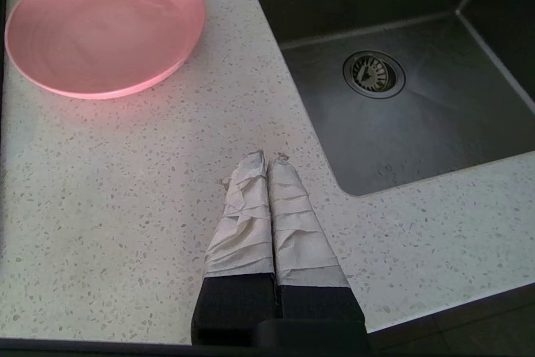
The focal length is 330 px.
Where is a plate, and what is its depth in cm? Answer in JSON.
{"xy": [103, 38], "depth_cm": 36.4}
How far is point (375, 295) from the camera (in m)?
0.247
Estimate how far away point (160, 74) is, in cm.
30.2
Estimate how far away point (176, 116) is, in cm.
31.8
